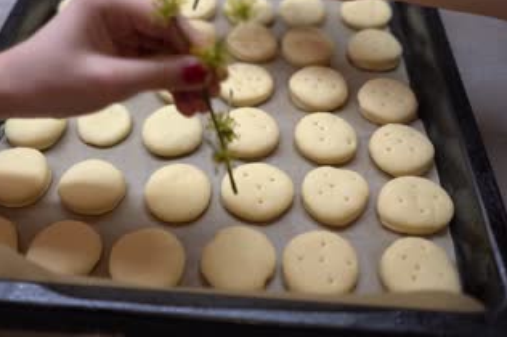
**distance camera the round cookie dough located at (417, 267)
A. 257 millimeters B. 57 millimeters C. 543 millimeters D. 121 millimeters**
C

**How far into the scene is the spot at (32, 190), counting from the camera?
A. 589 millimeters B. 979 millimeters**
A

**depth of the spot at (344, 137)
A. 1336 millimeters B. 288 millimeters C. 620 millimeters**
C

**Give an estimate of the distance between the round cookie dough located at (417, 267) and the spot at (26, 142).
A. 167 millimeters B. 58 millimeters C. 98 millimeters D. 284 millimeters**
D

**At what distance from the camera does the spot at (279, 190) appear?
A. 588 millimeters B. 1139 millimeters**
A

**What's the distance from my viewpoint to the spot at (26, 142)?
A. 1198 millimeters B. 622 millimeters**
B

